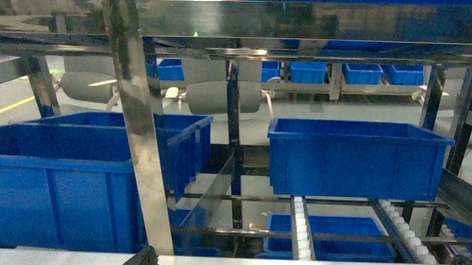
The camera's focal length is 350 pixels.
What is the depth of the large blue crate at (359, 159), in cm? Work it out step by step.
Actual size: about 44.2 cm
Edge pixels: (270, 156), (442, 162)
Size in pixels = sqrt((442 - 270)^2 + (162 - 156)^2) = 172 px
Distance = focal length * actual size / size in pixels = 350 * 44.2 / 172 = 89.9 cm
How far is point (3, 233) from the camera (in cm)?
60.6
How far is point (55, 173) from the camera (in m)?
0.560
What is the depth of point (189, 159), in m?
0.953
